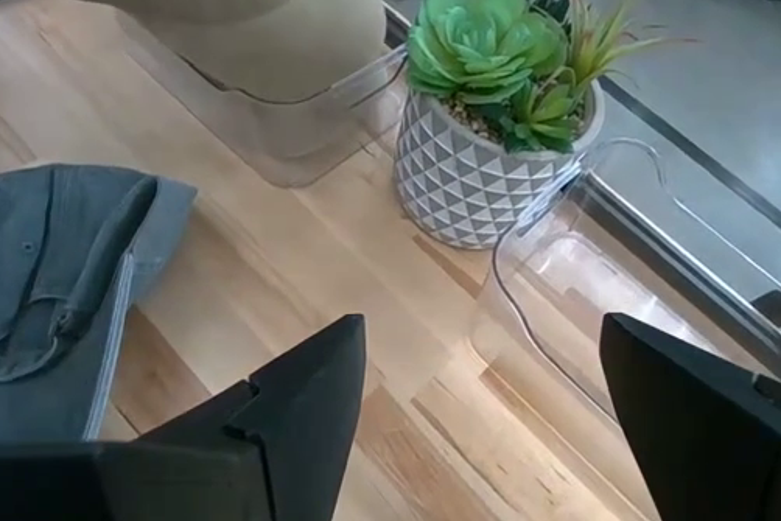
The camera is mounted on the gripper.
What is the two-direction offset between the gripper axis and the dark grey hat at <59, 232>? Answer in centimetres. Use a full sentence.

It's 26.7 centimetres left and 5.3 centimetres down in the gripper's frame.

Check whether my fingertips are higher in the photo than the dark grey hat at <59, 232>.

No.

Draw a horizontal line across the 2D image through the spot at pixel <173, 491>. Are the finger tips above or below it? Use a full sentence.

In the 2D image, the finger tips are above the spot at pixel <173, 491>.

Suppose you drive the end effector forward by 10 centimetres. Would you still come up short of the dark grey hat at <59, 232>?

yes

